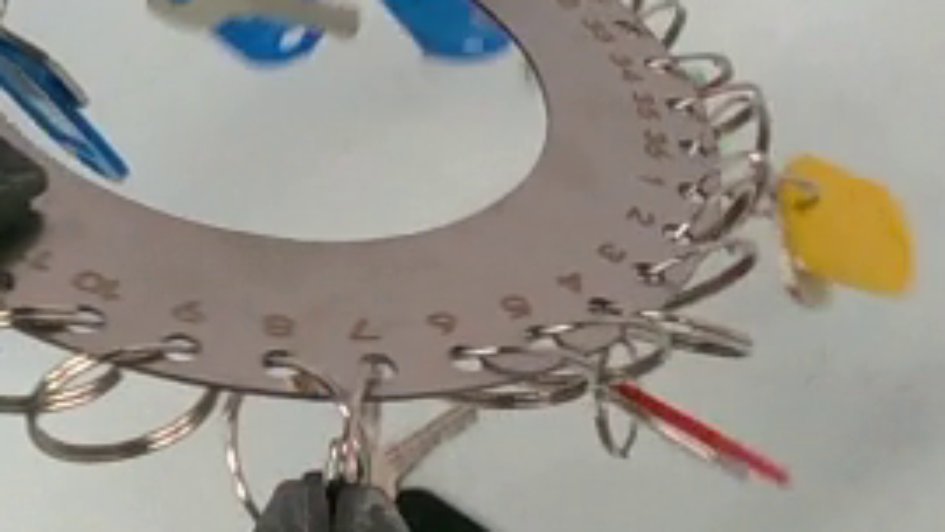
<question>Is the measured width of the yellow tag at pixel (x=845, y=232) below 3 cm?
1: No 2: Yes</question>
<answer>1</answer>
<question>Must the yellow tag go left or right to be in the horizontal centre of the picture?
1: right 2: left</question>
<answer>2</answer>
